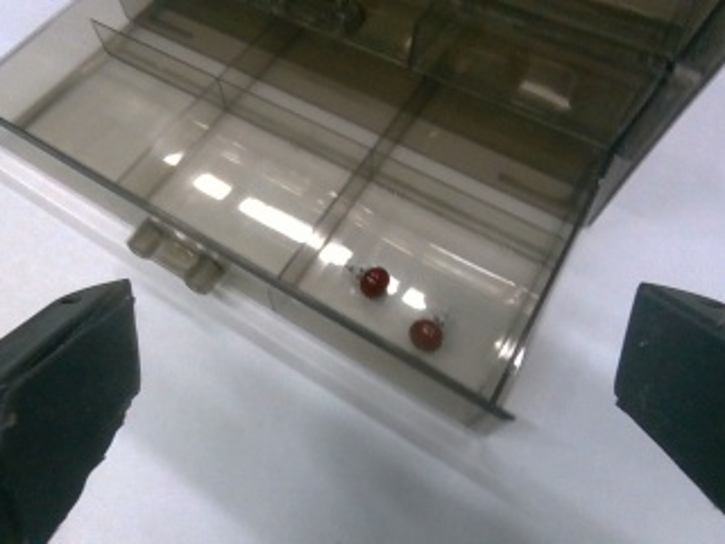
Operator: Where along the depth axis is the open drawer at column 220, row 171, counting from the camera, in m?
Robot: 0.198 m
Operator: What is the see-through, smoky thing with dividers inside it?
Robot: It is an open plastic drawer split into compartments.
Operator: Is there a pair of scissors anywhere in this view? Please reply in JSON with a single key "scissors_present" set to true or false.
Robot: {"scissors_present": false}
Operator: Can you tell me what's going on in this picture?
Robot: Two dark gripper fingers frame a translucent smoky plastic organizer on a white surface, with its drawer pulled open and two small round red items inside.
